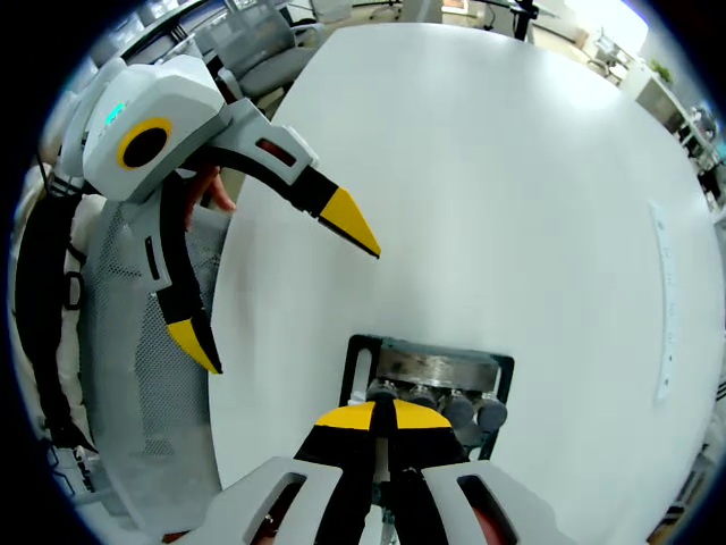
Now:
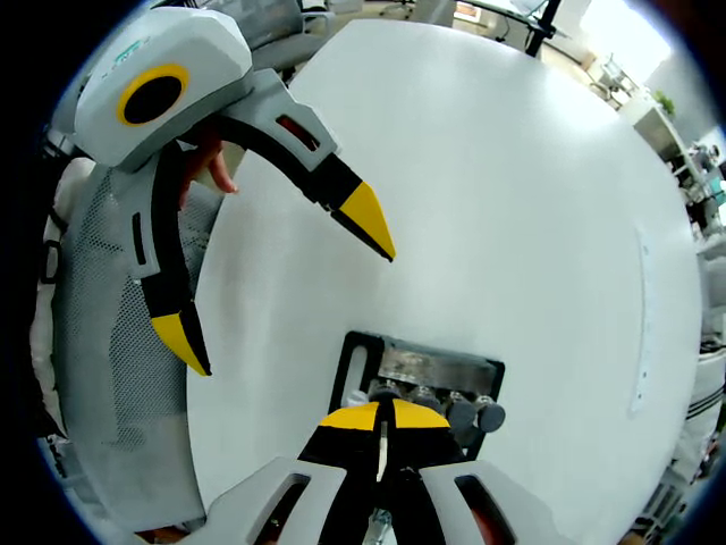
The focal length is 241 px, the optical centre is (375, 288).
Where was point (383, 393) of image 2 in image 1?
[380, 393]
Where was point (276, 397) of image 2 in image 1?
[288, 399]
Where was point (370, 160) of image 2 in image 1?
[366, 165]
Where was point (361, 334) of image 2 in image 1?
[364, 337]
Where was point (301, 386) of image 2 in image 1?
[311, 388]
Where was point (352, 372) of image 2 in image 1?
[358, 374]
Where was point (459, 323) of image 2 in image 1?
[463, 319]
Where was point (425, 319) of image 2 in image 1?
[428, 318]
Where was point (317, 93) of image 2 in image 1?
[308, 105]
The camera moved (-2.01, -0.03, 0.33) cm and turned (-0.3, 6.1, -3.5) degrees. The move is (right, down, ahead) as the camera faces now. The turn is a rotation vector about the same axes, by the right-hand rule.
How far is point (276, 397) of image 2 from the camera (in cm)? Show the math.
In image 1: (288, 399)
Lens distortion: too large to triangulate
Depth ≈ 18.3 cm
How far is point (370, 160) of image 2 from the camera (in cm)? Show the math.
In image 1: (366, 165)
Lens distortion: too large to triangulate
Depth ≈ 21.6 cm
